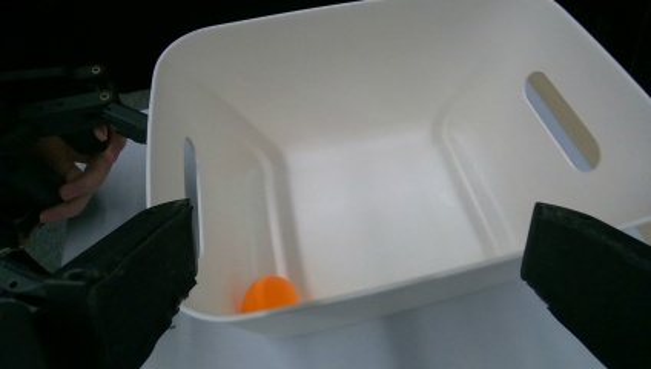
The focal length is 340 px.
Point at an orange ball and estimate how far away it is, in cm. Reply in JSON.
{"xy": [272, 292], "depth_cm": 25.4}
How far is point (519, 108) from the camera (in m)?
0.263
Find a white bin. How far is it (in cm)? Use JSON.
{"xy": [355, 113], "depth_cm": 30.8}
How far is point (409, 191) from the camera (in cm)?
31.6
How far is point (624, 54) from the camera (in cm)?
99.2
